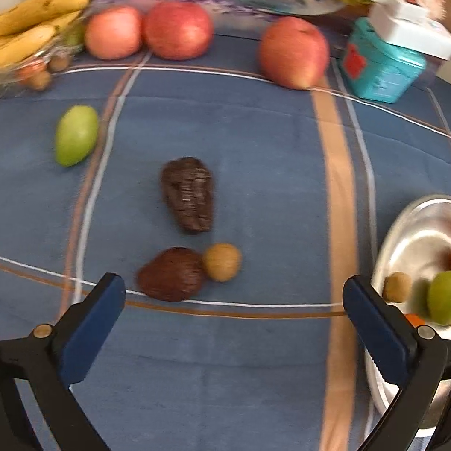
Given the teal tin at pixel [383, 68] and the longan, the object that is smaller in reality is the longan.
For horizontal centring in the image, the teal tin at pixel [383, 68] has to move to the left.
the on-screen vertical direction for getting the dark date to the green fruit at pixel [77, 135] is up
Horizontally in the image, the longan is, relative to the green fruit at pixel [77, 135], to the right.
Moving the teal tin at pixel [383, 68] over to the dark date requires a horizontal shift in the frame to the left.
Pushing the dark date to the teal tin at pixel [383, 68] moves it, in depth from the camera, farther
